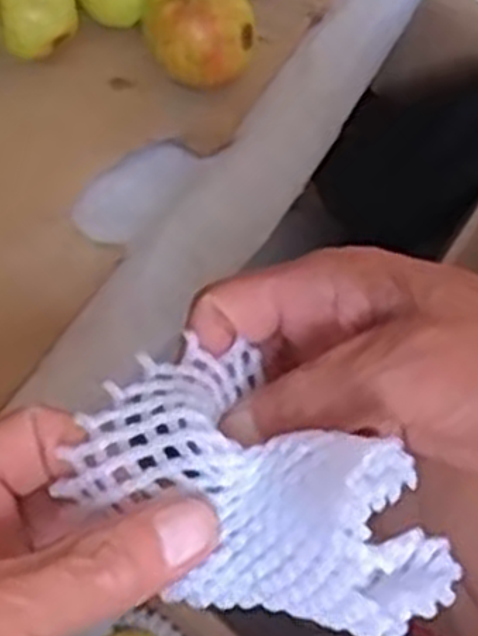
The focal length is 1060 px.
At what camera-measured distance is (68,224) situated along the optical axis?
54.4 centimetres

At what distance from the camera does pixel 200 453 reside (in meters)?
0.301

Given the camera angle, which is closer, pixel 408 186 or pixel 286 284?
pixel 286 284

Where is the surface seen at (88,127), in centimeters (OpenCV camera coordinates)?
(-8.3, -10.5, 58.3)

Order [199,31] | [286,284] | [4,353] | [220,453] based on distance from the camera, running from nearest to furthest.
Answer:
[220,453], [286,284], [4,353], [199,31]

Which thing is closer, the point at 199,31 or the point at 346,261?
the point at 346,261

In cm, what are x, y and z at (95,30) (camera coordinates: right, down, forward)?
(-8.4, -16.7, 61.2)

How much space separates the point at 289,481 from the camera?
0.285 meters

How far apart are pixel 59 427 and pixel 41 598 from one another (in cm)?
6.3

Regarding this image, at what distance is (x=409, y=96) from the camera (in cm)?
94.6

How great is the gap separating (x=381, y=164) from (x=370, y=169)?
0.036 feet

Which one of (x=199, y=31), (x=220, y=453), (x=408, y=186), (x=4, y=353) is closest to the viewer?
(x=220, y=453)

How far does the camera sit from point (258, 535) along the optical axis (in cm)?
29.2

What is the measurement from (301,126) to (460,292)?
28.7 centimetres

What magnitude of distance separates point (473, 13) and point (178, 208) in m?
0.480

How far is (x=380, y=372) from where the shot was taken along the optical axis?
0.979 feet

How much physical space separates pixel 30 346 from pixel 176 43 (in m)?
0.180

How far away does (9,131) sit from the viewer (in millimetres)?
580

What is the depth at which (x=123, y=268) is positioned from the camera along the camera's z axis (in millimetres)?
511

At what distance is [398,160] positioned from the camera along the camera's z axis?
829mm

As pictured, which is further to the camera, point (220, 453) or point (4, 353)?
point (4, 353)

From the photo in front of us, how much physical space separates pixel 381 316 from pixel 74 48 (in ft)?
1.160

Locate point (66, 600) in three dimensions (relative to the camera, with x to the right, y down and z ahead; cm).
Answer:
(-4.3, 7.0, 27.5)
